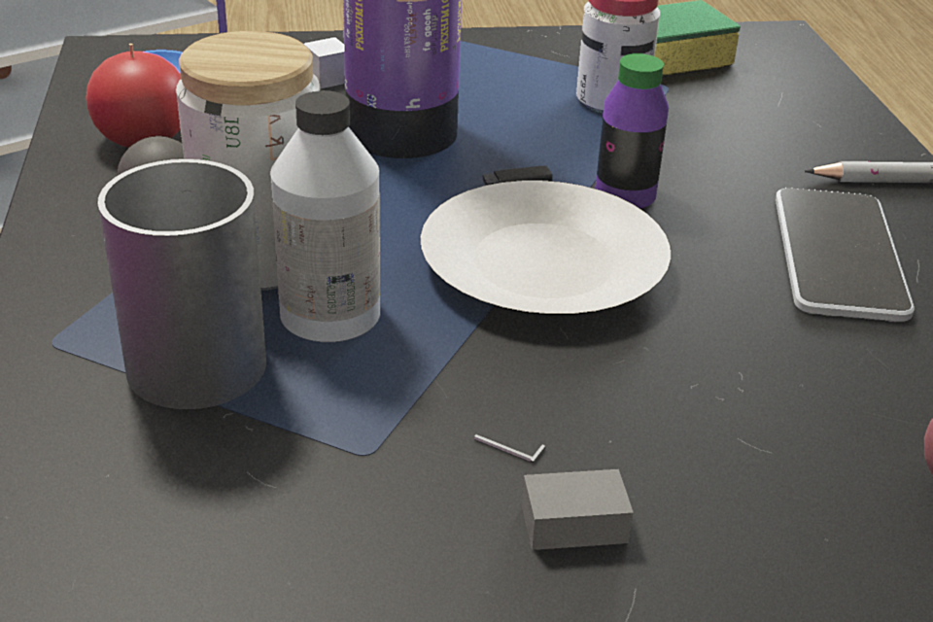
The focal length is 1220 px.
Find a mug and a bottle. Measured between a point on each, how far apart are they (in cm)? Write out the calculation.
Mug: pixel (185, 281), depth ~ 63.1 cm
Bottle: pixel (327, 224), depth ~ 68.8 cm
Gap in the image plane ~ 7.5 cm
Depth gap = 68.8 - 63.1 = 5.7 cm
Straight-line distance = sqrt(gap in the image plane**2 + depth gap**2) = sqrt(7.5**2 + 5.7**2) = 9.4 cm
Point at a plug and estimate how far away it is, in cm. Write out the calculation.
Location: (518, 175)
Opposite edges: (482, 177), (551, 173)
Size in the image = sqrt((551 - 482)**2 + (177 - 173)**2) = 69 px
Real size ~ 5.1 cm
Depth = focal length * real size / size in the image = 1220 * 5.1 / 69 = 90.2 cm
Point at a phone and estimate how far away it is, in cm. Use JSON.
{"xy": [842, 256], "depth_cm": 82.2}
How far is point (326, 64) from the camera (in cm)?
101.9
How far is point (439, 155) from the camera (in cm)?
93.7
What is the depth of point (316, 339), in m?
0.735
